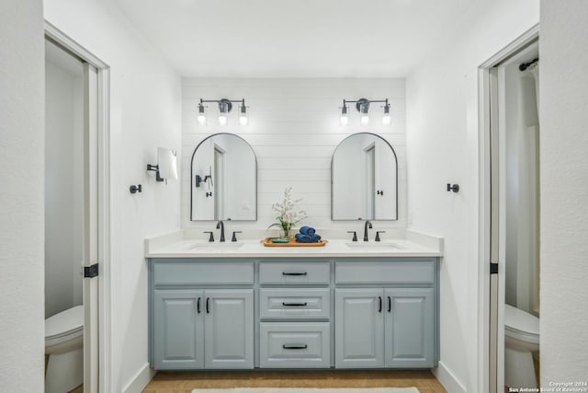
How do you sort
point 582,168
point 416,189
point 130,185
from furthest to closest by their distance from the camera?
point 416,189, point 130,185, point 582,168

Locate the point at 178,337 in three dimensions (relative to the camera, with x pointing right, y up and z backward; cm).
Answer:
(-83, -101, -227)

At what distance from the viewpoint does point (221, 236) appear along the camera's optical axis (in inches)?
112

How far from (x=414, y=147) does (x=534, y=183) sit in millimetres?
1215

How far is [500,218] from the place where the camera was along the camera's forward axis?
5.89 ft

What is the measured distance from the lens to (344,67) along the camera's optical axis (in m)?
2.71

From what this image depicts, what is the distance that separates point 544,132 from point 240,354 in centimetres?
225

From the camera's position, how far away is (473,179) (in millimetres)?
1874

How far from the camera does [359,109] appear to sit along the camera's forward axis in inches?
115

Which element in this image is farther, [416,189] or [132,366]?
[416,189]

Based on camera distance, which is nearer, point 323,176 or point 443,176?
point 443,176

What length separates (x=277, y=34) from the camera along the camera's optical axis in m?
2.18

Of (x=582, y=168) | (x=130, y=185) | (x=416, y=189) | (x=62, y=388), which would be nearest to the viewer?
(x=582, y=168)

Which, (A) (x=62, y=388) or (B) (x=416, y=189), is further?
(B) (x=416, y=189)

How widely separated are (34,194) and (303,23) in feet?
6.14

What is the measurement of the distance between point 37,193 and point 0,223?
0.39 feet

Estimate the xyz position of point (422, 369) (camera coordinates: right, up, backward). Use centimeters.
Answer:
(98, -132, -242)

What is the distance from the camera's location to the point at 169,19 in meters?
2.01

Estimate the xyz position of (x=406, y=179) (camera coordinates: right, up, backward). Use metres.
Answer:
(1.05, 0.16, -2.96)

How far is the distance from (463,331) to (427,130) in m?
1.47

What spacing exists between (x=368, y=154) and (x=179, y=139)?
5.74 ft

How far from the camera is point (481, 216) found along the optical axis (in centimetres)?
181

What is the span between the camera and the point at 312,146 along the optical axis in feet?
9.79
